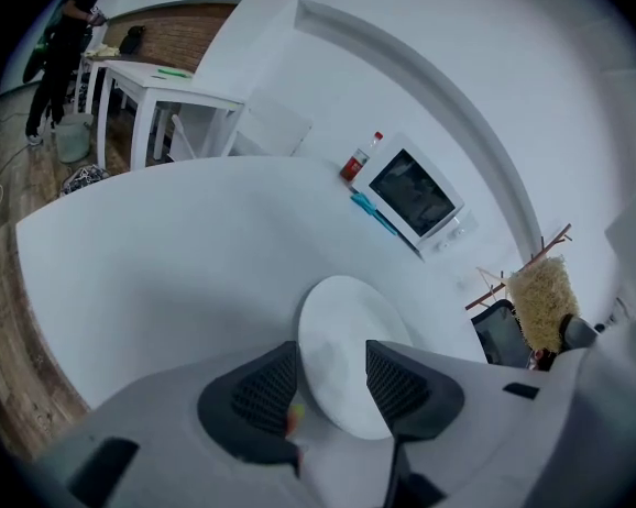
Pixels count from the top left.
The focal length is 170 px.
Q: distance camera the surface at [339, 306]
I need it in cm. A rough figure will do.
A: Roughly 14 cm from the viewpoint.
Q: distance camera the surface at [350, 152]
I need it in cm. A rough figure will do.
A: Roughly 86 cm from the viewpoint.
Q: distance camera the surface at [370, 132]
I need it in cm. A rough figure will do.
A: Roughly 78 cm from the viewpoint.
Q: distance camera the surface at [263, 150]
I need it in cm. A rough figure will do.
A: Roughly 71 cm from the viewpoint.
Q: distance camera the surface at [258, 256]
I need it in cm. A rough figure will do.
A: Roughly 14 cm from the viewpoint.
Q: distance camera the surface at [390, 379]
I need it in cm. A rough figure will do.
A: Roughly 6 cm from the viewpoint.
